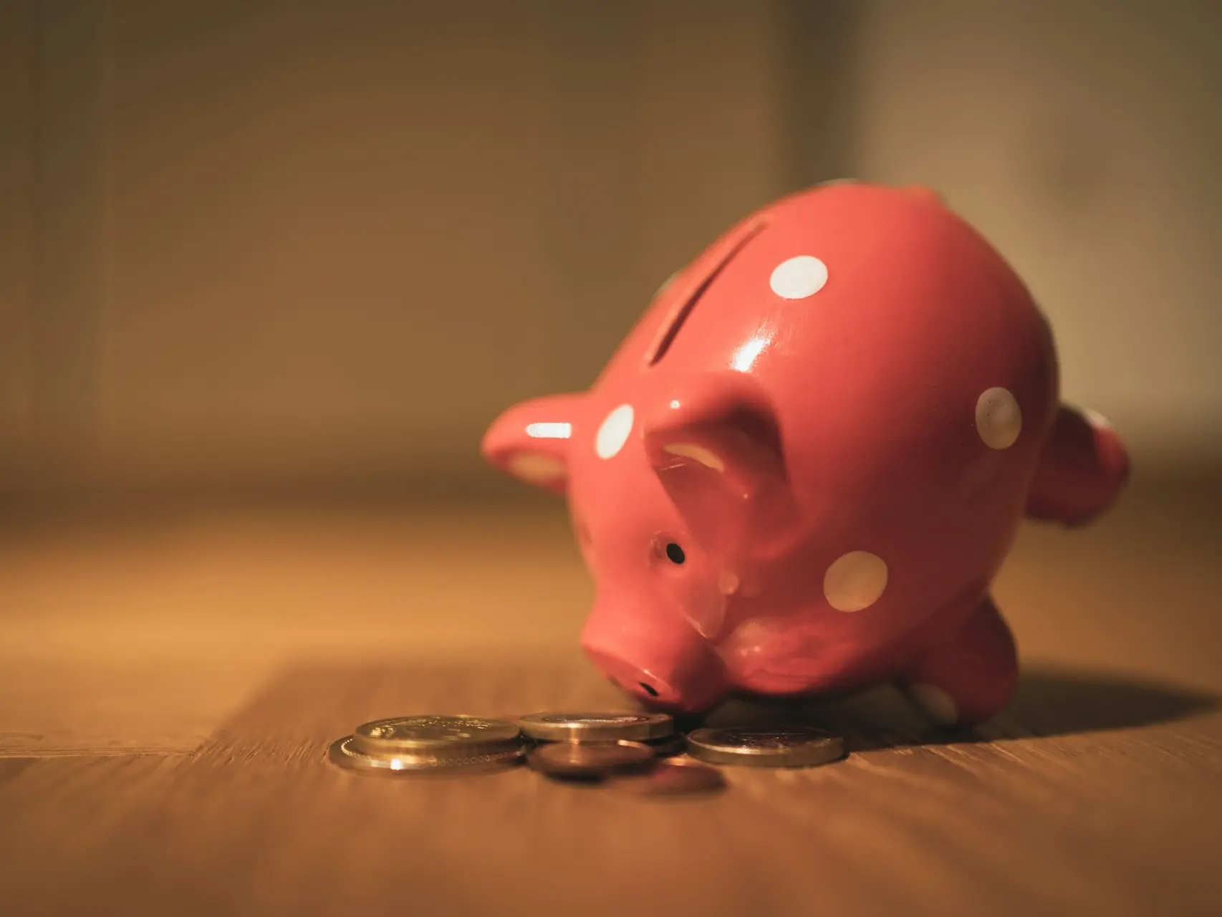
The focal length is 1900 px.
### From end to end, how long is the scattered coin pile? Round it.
I'd guess 7cm.

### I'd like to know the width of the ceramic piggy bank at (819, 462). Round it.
Just about 7cm.

